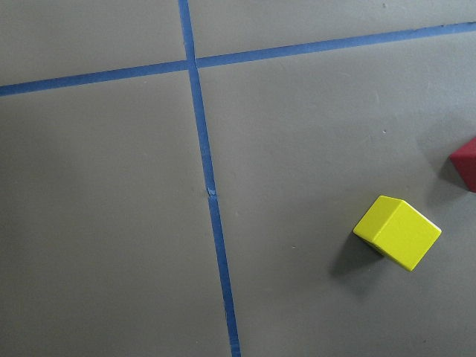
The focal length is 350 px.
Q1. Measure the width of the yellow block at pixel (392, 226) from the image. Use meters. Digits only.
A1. 0.066

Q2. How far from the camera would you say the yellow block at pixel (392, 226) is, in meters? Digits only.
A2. 0.321

